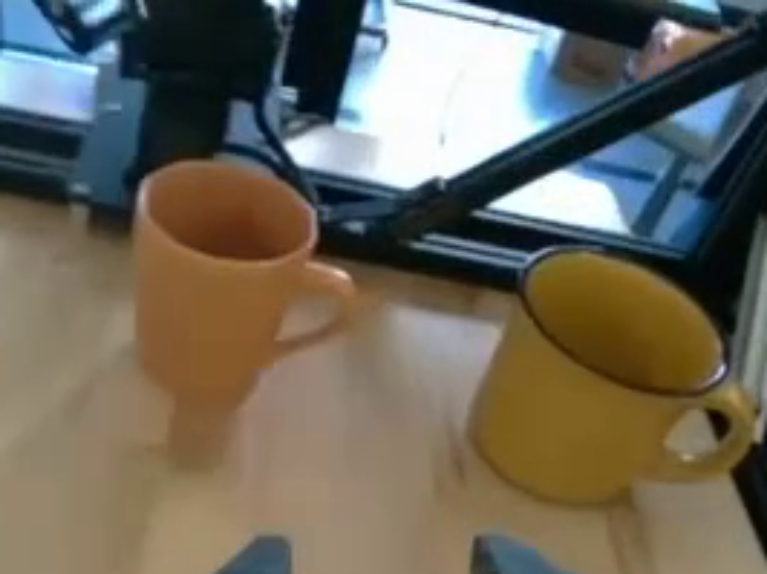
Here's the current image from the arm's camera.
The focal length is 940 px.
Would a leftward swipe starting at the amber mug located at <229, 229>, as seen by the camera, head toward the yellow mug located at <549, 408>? no
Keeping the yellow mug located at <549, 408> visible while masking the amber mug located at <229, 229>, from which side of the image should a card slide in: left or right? left
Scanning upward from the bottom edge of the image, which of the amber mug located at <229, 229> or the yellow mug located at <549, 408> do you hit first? the yellow mug
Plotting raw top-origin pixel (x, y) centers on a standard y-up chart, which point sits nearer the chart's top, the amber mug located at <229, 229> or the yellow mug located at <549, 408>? the yellow mug
